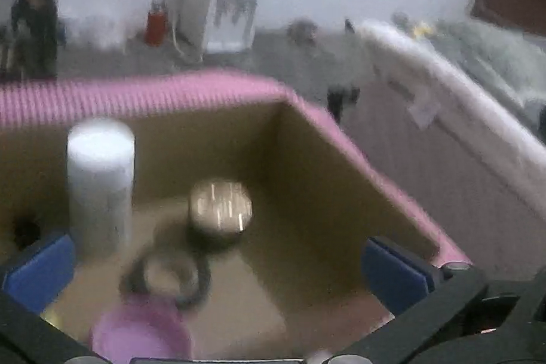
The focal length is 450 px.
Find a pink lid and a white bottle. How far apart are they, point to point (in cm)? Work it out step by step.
Pink lid: at (137, 335), depth ≈ 30.1 cm
White bottle: at (100, 187), depth ≈ 31.5 cm
Gap across the image ≈ 11.1 cm
Depth gap = 31.5 - 30.1 = 1.4 cm
Distance = √(gap across the image² + depth gap²) = √(11.1² + 1.4²) = 11.2 cm
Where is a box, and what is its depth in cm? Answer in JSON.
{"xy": [336, 170], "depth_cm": 37.6}
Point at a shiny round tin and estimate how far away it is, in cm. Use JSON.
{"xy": [220, 210], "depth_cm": 38.0}
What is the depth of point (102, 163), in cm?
30.6
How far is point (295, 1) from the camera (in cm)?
213.0
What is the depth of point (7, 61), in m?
1.092
